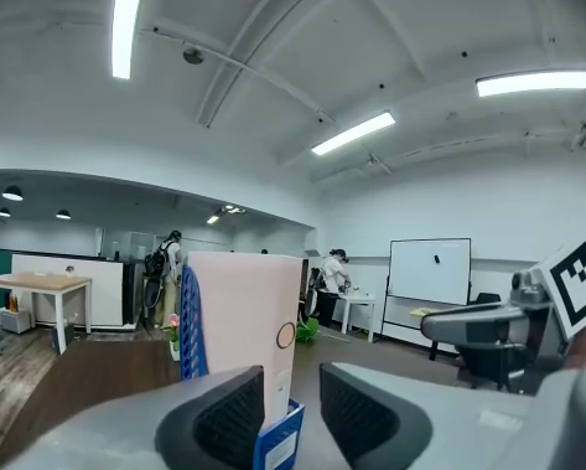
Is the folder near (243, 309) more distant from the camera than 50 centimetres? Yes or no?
No.
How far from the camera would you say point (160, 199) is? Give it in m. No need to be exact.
4.95 metres.
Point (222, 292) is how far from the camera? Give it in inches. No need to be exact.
9 inches.
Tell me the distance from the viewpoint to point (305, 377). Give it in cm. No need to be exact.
44 centimetres.
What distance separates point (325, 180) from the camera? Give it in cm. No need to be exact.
404 centimetres.
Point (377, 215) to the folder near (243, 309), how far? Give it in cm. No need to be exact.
348 centimetres.
